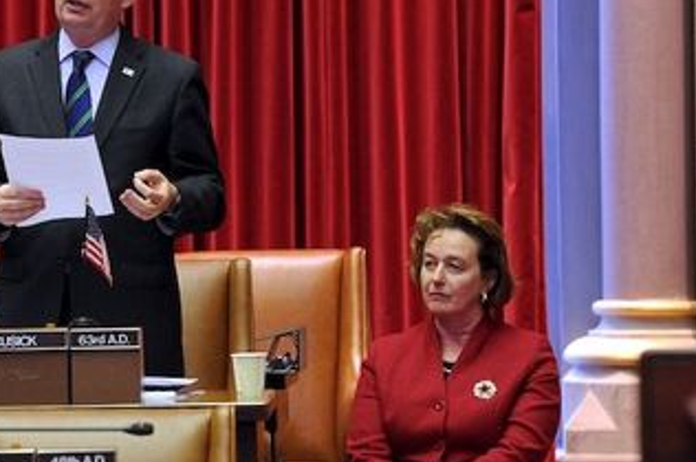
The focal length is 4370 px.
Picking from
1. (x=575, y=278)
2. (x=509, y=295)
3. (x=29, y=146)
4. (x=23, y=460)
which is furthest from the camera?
(x=575, y=278)

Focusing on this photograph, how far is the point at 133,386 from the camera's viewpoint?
28.2 ft

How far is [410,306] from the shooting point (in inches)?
530

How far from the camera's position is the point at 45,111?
9.87 metres

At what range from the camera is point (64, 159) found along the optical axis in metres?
8.82

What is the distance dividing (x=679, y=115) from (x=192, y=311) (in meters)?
1.72

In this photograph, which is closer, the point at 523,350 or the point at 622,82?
the point at 523,350

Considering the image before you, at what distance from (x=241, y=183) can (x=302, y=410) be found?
1.98 meters

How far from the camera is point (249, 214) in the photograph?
13.7 m

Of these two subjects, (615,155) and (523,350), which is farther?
(615,155)

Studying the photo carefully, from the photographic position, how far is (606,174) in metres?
12.2

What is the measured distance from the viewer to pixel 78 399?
8605mm

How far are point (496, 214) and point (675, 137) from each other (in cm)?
151

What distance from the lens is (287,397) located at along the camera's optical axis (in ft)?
38.7

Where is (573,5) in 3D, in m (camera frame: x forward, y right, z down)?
(13.01, 0.67, -0.67)

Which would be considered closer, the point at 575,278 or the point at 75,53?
the point at 75,53

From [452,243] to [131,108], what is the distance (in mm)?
895

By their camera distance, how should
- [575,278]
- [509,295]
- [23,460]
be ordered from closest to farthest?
[23,460], [509,295], [575,278]

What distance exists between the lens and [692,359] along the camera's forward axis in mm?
1516

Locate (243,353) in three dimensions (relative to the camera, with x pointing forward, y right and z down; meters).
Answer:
(10.00, -0.24, 0.28)

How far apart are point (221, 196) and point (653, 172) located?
2667 millimetres

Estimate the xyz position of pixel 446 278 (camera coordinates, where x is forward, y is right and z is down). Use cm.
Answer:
(1021, 23, 11)

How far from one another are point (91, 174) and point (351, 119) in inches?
190
